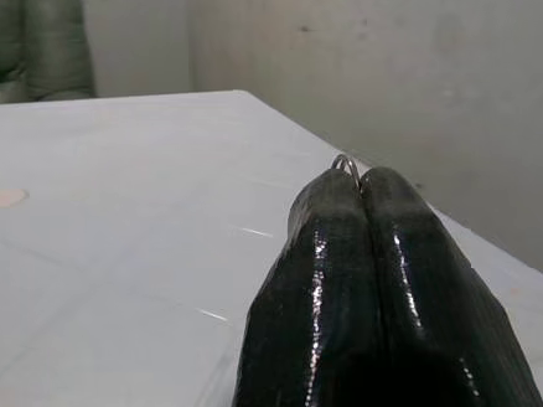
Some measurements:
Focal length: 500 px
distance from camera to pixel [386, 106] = 80.0 cm.
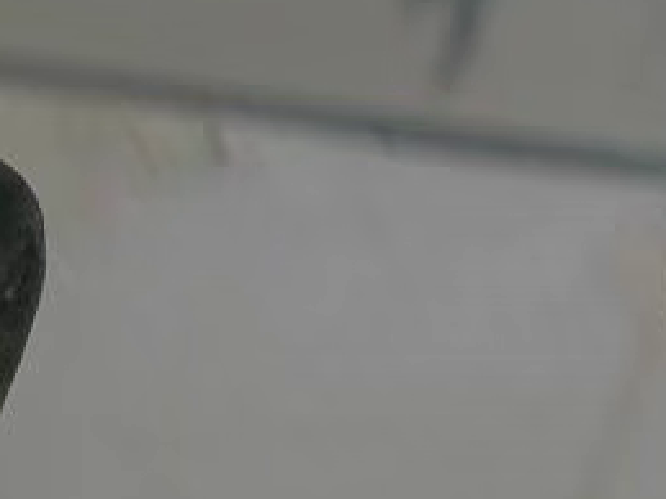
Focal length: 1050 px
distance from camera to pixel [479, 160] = 33.9 cm.
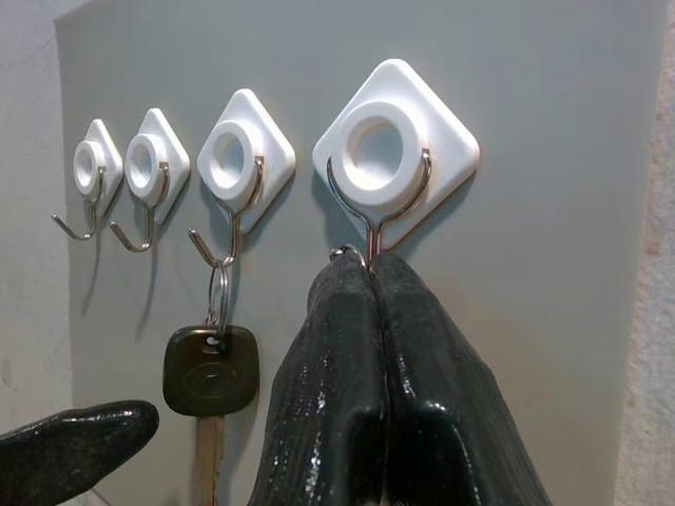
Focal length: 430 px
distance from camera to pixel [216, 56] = 16.9 cm.
